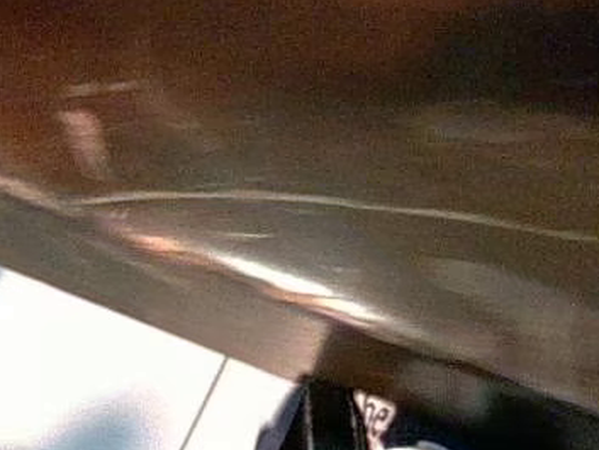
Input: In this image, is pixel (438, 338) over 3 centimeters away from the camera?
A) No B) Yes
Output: B)
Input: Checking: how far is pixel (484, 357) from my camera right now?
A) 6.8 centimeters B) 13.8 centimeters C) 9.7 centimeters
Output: A)
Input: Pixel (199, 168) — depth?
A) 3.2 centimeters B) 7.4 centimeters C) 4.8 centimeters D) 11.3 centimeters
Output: B)
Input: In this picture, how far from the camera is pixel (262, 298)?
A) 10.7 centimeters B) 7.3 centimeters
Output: B)
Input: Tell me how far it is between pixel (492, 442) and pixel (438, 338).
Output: 1.8 centimeters.
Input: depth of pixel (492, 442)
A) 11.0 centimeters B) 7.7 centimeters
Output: B)
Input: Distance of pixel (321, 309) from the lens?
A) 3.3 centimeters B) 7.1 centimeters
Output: B)
